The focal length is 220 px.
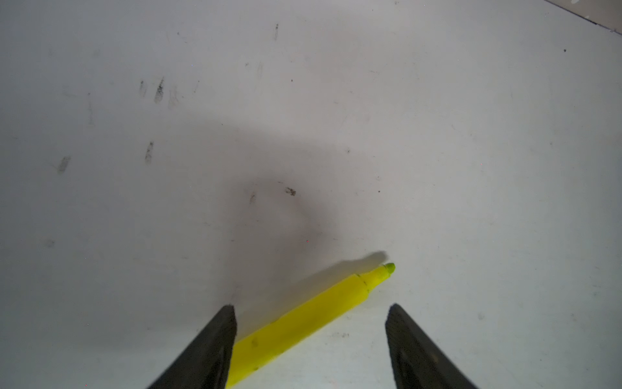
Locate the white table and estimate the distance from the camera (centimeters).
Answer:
(168, 202), 12.3 centimeters

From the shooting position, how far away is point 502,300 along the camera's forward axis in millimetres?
159

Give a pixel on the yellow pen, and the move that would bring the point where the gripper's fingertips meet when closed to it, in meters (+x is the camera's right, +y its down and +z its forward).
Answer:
(303, 320), offset (-0.003, 0.014, 0.023)

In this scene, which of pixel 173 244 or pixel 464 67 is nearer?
pixel 173 244

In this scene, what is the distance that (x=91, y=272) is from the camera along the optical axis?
0.358ft

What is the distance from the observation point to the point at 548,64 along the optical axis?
0.226m

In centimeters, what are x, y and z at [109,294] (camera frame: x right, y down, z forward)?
(-10.0, 4.9, 10.9)

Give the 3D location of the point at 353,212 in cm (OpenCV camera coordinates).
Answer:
(2.9, 1.4, 14.6)

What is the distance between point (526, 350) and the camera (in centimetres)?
15.5

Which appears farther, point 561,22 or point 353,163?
point 561,22

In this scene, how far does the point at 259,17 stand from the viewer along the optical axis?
15.9 centimetres

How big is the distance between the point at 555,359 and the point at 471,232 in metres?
0.104

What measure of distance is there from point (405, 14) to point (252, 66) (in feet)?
0.481

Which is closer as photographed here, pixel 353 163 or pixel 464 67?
pixel 353 163

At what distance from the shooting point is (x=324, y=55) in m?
0.165

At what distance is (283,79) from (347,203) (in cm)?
9.2

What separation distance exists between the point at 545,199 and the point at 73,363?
1.086ft

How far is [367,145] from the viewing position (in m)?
0.158

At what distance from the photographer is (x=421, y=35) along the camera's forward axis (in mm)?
192
